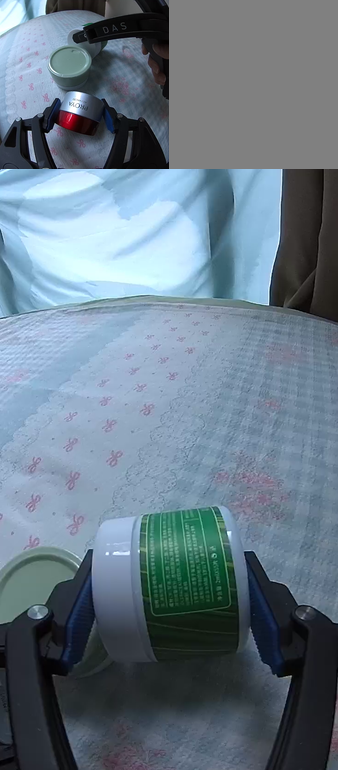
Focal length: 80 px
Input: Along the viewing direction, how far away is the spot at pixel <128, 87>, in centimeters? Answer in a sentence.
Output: Relative to the camera, the spot at pixel <128, 87> sits at a depth of 14 cm.
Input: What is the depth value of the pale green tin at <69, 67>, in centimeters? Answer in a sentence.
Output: The camera sees the pale green tin at <69, 67> at a depth of 11 cm.
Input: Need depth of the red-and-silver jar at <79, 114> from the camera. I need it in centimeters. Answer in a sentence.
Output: In camera coordinates, the red-and-silver jar at <79, 114> has a depth of 7 cm.
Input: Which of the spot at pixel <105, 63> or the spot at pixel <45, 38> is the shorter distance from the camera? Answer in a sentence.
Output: Weighing the spot at pixel <105, 63> against the spot at pixel <45, 38> for camera distance, the nearer is the spot at pixel <105, 63>.
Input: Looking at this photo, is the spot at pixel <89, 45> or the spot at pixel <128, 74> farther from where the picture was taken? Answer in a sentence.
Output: Comparing the spot at pixel <128, 74> and the spot at pixel <89, 45>, the more distant object is the spot at pixel <128, 74>.
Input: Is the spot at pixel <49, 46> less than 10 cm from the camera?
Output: no
